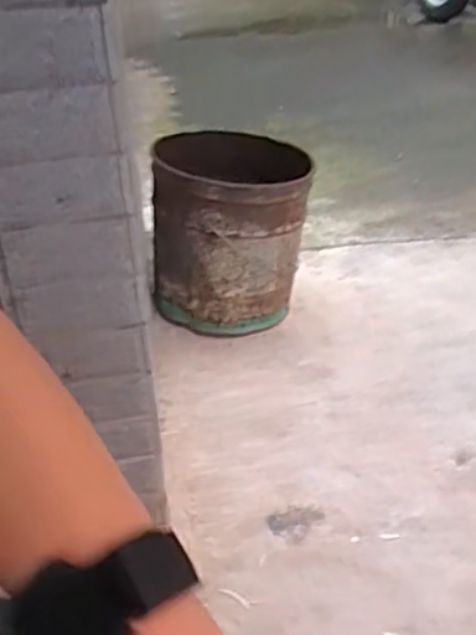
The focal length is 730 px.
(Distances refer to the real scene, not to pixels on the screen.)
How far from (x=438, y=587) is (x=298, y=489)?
0.24 meters

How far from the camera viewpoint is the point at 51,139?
25.36 inches

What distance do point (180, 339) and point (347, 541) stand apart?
0.54m

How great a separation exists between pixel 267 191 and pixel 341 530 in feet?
1.85

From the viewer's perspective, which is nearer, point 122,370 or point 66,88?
point 66,88

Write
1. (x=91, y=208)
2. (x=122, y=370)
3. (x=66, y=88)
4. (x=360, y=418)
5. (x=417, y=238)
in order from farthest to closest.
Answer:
1. (x=417, y=238)
2. (x=360, y=418)
3. (x=122, y=370)
4. (x=91, y=208)
5. (x=66, y=88)

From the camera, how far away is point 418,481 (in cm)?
110.5

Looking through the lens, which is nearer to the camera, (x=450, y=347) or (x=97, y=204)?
(x=97, y=204)

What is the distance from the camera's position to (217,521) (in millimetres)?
1023

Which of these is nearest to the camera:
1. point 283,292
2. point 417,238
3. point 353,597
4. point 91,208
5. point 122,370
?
point 91,208

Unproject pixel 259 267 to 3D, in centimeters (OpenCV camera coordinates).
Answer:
(3.9, -9.1, 131.9)

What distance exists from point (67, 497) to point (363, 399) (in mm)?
1066

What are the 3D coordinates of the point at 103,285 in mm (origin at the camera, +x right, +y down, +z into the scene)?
(-136, -32, 739)

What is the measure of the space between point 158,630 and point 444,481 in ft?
3.19

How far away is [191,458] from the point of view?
1.13m

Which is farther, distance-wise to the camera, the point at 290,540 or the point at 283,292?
the point at 283,292

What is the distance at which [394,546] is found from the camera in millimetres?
1008

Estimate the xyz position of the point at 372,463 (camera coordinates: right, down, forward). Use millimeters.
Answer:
(209, 226, 1132)

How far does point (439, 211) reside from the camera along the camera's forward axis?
6.304 feet

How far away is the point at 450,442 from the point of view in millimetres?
1179

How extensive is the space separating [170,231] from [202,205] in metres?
0.12

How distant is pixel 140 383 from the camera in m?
0.83

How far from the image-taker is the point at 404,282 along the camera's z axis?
1609 mm
